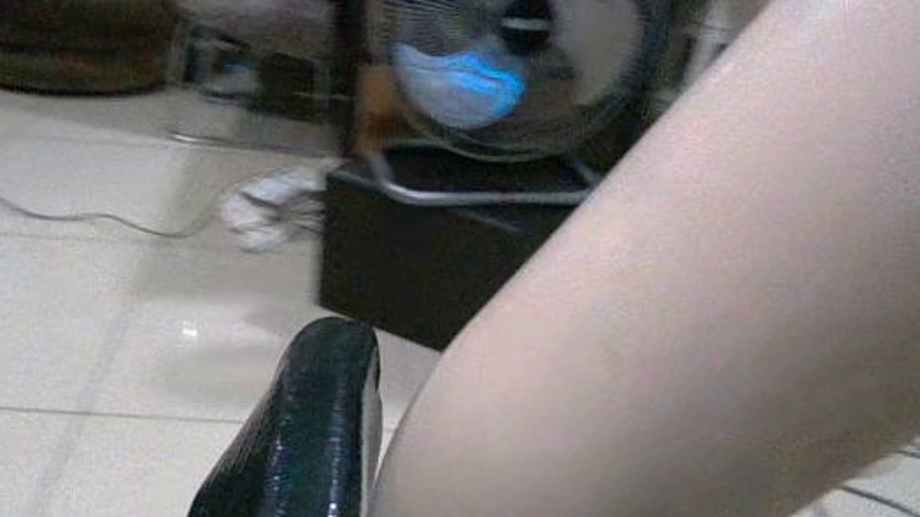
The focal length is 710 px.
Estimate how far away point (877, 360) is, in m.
0.065
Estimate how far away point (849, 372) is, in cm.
6.6
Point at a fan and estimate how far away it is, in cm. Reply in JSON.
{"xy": [517, 2], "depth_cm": 96.8}
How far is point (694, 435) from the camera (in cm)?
6.8
